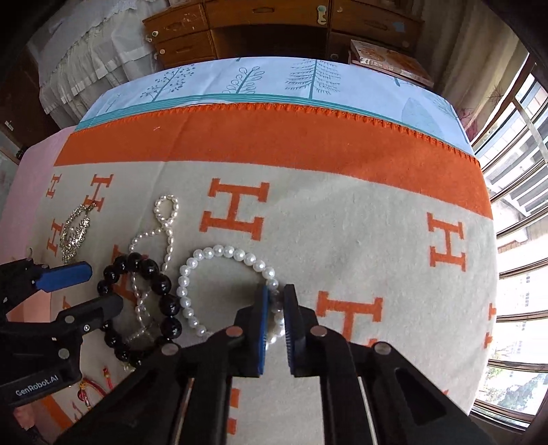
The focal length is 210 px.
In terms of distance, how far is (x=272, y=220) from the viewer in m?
0.142

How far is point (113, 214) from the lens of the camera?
6.13 inches

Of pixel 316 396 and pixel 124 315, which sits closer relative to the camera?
pixel 316 396

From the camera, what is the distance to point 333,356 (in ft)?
0.209

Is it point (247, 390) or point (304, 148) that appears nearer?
point (247, 390)

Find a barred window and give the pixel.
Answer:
[513,239]

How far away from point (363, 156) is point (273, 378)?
0.586ft

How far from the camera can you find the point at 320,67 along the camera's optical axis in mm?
200

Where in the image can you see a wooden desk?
[274,26]

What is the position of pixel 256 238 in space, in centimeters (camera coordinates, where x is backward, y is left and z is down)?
(-14.0, 1.2, 0.2)

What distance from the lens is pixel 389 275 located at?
12.6cm

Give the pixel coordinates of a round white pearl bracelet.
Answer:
(192, 273)

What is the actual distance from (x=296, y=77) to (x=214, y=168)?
0.153 m

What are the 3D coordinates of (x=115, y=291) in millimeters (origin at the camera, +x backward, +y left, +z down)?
(-135, 135, 47)

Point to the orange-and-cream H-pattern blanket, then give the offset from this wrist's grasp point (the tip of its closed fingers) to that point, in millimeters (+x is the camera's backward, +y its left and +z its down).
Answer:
[341,226], offset (-9, -45, -43)

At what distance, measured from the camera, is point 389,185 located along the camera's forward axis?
0.475 ft

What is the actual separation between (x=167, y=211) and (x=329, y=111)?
16.9 centimetres

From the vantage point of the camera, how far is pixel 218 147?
0.165m

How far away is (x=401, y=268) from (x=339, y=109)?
0.157m

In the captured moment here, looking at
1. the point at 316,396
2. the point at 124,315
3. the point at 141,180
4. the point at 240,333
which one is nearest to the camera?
the point at 240,333

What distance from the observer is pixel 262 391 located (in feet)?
0.361
